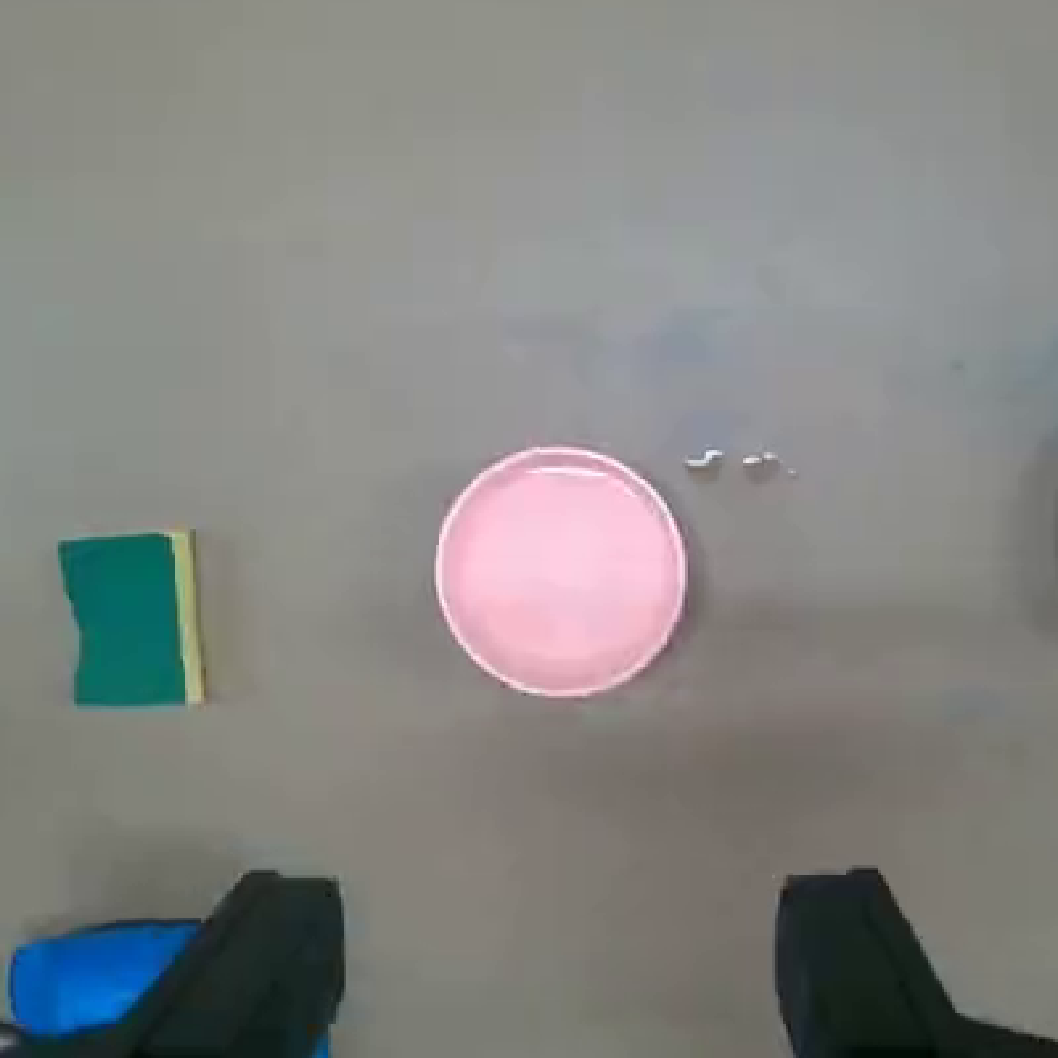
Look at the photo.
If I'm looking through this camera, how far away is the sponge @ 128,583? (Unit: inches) Depth: 23.6 inches.
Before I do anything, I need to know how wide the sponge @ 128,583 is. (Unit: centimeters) Just about 7.2 centimeters.
